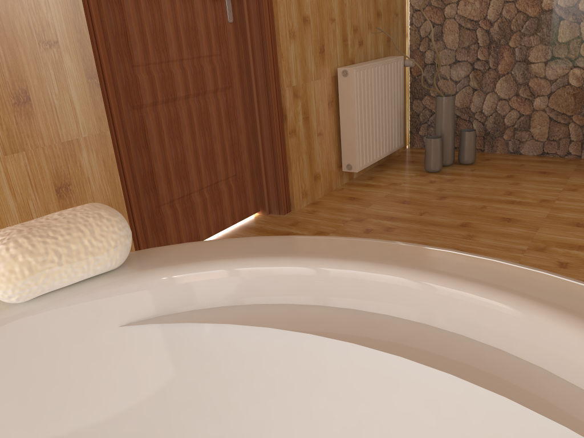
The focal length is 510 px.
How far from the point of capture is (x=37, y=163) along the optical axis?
156 cm

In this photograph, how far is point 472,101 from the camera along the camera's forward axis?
3.46m

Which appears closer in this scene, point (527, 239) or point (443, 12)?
point (527, 239)

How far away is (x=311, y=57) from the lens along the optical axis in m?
2.66

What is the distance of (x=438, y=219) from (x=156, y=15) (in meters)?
1.57

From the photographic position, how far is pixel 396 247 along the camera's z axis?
0.58 metres

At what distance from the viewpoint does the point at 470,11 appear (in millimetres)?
3020

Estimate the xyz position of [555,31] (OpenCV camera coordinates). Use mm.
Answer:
(1586, -1126, 3040)

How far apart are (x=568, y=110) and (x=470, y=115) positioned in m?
0.60

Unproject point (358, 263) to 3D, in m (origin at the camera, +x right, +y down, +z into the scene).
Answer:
(0.07, 0.05, 0.56)

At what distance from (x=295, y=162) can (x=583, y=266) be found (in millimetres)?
1411

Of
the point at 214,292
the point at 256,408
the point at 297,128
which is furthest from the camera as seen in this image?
the point at 297,128

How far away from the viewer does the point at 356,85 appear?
2.84 metres

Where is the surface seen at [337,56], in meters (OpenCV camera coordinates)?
(0.26, -0.92, 2.87)

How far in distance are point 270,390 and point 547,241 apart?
189cm

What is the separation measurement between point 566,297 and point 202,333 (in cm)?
39

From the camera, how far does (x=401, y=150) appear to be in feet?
12.4

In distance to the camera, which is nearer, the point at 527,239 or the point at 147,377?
the point at 147,377

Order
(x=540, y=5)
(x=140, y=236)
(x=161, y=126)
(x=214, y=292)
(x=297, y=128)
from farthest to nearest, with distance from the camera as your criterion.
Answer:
(x=540, y=5), (x=297, y=128), (x=161, y=126), (x=140, y=236), (x=214, y=292)

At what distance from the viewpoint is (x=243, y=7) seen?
236cm

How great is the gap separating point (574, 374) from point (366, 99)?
2.67 m

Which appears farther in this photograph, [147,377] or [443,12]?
[443,12]

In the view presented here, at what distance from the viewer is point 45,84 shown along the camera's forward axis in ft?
5.06
